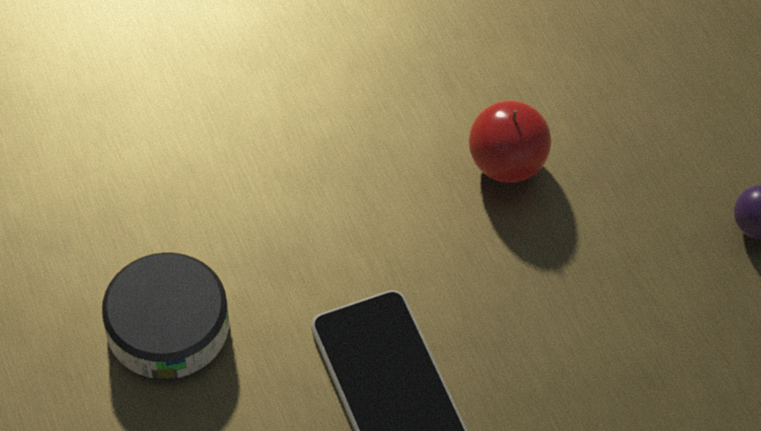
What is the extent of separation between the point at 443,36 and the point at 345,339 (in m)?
0.285

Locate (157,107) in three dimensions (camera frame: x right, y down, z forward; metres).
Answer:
(-0.169, -0.082, 1.221)

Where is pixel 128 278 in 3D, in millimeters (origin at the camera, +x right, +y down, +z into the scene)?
(-172, 43, 1101)

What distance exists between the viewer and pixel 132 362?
3.556 feet

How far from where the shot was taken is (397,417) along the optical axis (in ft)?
3.548

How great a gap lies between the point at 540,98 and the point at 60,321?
401 millimetres

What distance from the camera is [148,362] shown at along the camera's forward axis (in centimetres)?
107.5

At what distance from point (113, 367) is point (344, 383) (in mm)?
159

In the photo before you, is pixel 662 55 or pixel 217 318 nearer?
pixel 217 318

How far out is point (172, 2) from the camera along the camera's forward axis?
4.188 feet

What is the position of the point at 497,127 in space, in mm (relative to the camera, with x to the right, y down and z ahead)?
(84, -63, 1156)

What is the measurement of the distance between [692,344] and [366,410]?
0.236m

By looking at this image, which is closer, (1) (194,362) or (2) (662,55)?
(1) (194,362)

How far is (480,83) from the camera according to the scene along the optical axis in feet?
4.080

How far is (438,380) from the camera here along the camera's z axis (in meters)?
1.097

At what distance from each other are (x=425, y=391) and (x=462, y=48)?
0.995 ft

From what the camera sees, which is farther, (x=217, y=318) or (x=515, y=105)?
(x=515, y=105)

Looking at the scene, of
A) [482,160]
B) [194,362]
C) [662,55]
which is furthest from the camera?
[662,55]

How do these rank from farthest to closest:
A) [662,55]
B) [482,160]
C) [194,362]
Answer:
[662,55], [482,160], [194,362]

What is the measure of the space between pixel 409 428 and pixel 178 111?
12.41 inches

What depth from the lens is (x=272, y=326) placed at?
3.689ft

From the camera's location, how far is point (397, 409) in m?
1.085

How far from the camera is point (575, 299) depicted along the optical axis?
1.144 metres
